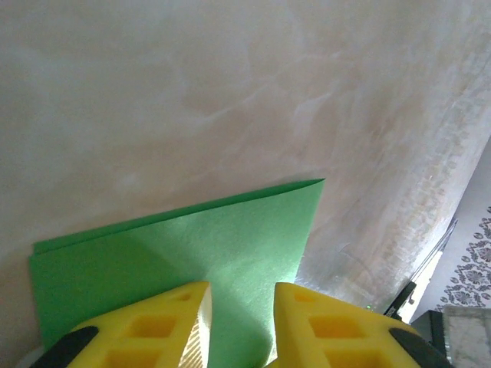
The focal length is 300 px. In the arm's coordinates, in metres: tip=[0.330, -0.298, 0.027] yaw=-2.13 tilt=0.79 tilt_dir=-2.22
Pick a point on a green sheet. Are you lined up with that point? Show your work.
Green sheet: at (241, 241)
Where the gripper would land if lowered straight down: (220, 278)
Gap right in the picture ≈ 0.009 m
Gap up in the picture ≈ 0.012 m
Picture right, in the arm's axes = (cos(yaw), sin(yaw)) = (cos(-2.13), sin(-2.13)) = (-0.531, -0.848)
Picture up, in the arm's axes = (-sin(yaw), cos(yaw)) = (0.848, -0.531)
Move = gap right × picture right + gap up × picture up = 0.009 × (-0.531, -0.848) + 0.012 × (0.848, -0.531) = (0.005, -0.014) m
New position = tip + move = (0.330, -0.298) + (0.005, -0.014) = (0.335, -0.312) m
Length of the move = √(0.005² + (-0.014)²) = 0.015 m
Lined up (within 0.02 m)? 0.015 < 0.02, so yes
